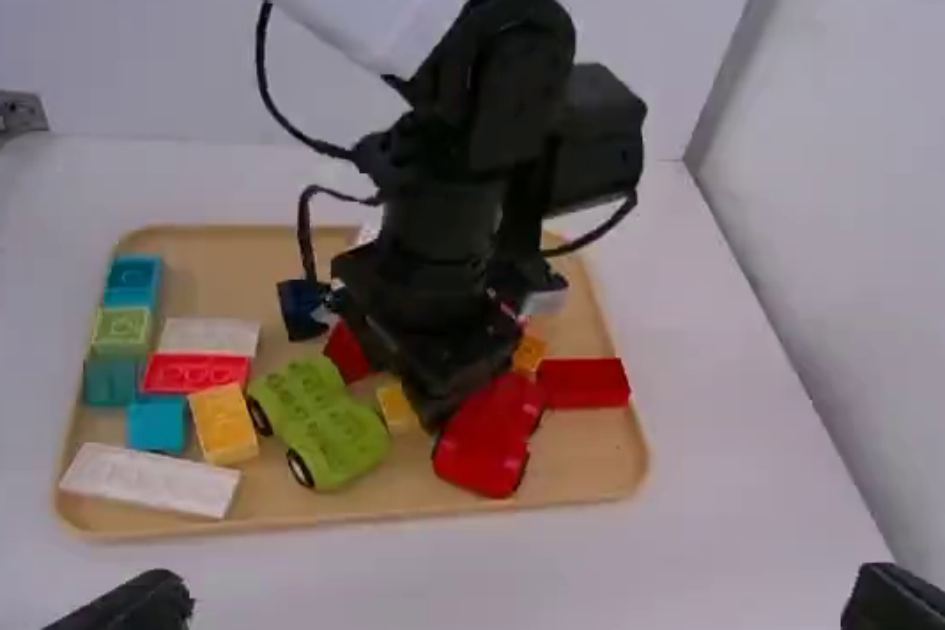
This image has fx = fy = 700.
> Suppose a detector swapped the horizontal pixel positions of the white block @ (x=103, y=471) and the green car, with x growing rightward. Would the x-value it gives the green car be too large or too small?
Too small
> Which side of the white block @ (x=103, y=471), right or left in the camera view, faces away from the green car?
Left
